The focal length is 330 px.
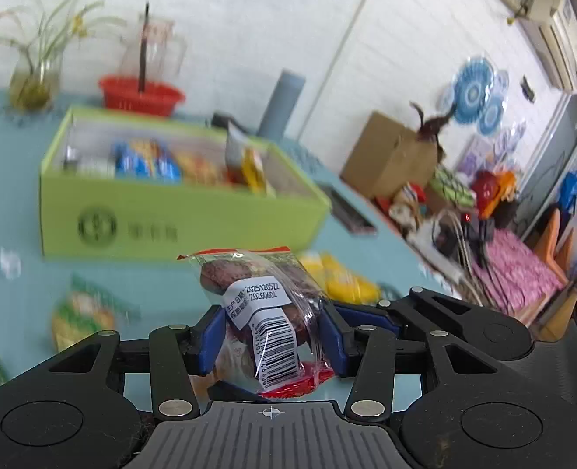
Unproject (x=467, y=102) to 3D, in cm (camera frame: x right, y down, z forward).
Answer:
(75.0, -55.0, 113.2)

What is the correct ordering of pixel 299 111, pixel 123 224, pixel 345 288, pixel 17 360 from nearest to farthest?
pixel 17 360
pixel 123 224
pixel 345 288
pixel 299 111

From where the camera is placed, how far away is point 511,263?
51.11 inches

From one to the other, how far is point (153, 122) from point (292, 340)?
0.333 meters

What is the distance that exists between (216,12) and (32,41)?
40.9cm

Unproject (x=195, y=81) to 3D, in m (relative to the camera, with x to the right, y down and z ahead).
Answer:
(-0.218, -0.366, 0.696)

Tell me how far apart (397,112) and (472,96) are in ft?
1.451

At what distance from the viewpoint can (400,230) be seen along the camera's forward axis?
902 millimetres

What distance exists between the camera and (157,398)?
0.201 feet

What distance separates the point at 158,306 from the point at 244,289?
15.1cm

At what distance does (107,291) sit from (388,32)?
0.974 metres

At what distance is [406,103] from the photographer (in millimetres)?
1011

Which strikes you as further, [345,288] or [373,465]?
[345,288]

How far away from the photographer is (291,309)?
0.140 metres

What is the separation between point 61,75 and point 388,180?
94.6 cm

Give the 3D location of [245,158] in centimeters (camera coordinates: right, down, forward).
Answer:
(-4.6, -8.1, 33.8)

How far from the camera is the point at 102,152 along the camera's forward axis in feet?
1.126

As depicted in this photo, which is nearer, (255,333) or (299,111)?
(255,333)

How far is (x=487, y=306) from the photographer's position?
762 mm

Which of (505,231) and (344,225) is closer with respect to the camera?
(344,225)

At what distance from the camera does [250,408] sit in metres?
0.060

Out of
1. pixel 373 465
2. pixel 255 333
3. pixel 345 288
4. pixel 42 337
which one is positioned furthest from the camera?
pixel 345 288

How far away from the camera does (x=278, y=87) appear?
673 mm
